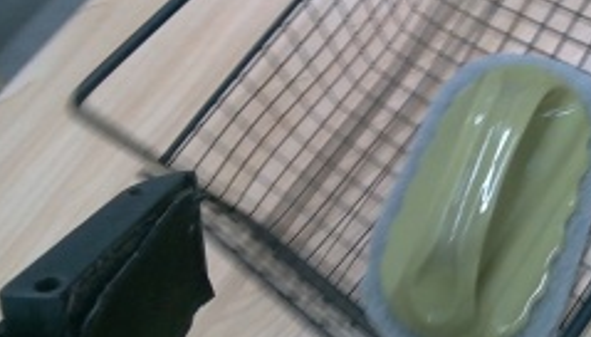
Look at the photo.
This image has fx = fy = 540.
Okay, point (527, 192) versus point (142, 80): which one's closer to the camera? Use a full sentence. Of point (527, 192) and point (142, 80), nearest the camera position is point (527, 192).
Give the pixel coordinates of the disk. I can't tell, because I don't see any disk.
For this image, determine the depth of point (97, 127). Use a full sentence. The camera is separated from point (97, 127) by 0.334 m.
